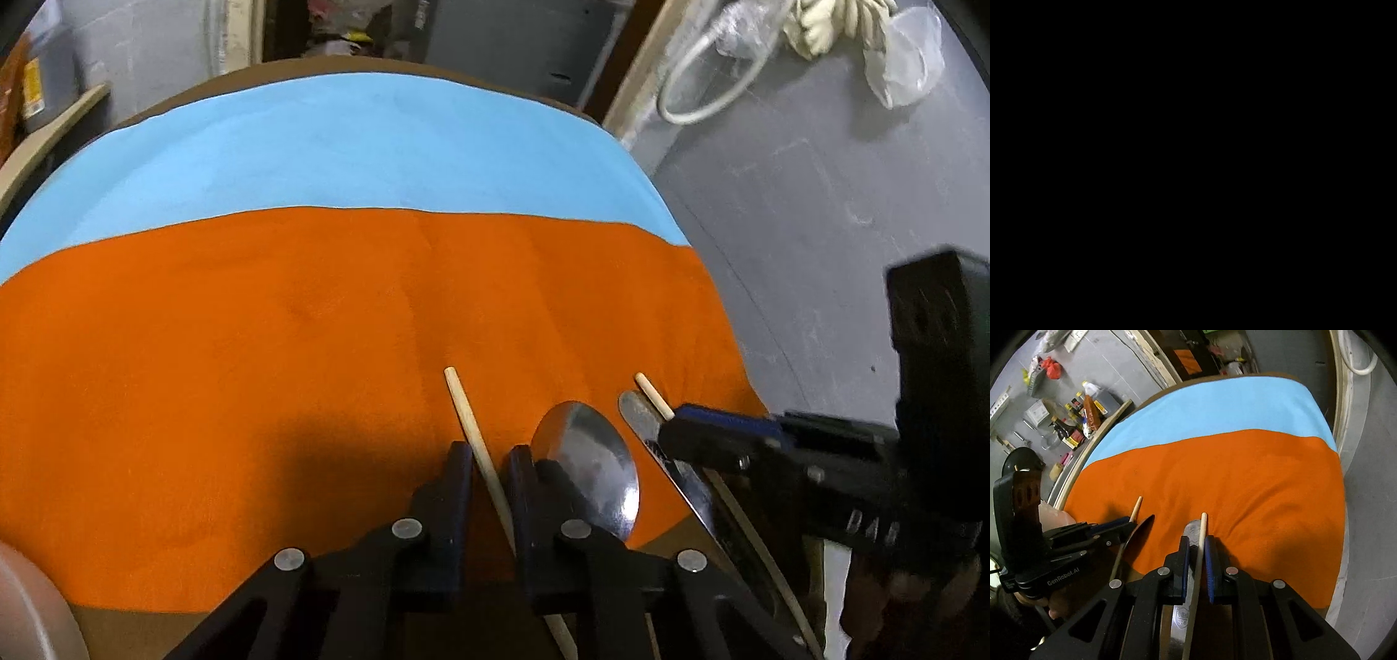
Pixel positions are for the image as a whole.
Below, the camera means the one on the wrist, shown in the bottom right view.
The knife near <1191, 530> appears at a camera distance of 12.5 centimeters.
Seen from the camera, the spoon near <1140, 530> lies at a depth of 14.7 centimeters.
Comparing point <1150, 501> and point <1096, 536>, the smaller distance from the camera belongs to point <1096, 536>.
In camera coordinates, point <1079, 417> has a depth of 62.8 centimeters.
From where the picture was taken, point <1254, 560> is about 9.4 centimeters away.
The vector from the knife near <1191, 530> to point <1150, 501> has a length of 6.0 centimeters.
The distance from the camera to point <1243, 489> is 12.1 centimeters.
